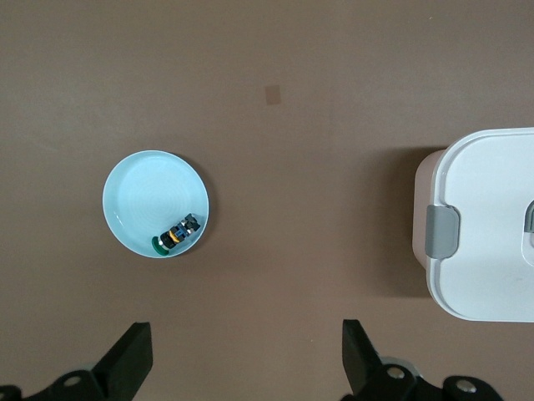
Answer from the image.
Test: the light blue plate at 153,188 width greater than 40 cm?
No
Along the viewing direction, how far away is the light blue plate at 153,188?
0.552 m
